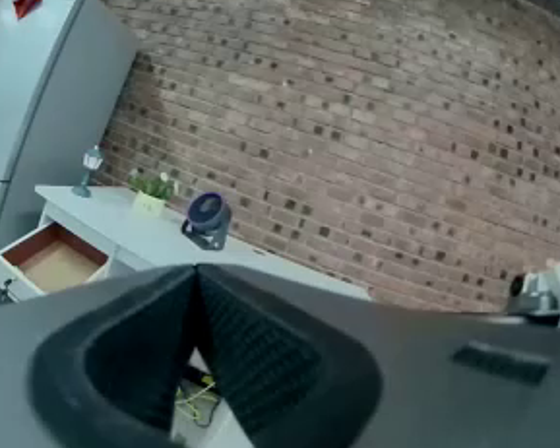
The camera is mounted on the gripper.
The range from the camera to the grey fridge at [26, 117] is 0.71 m.
Looking through the camera, the spot at [186, 171] is about 1.31 m away.
The spot at [297, 72] lies at a distance from the grey fridge at [26, 117] of about 1.16 m.
The distance from the camera to the spot at [289, 63] is 1.23 m.
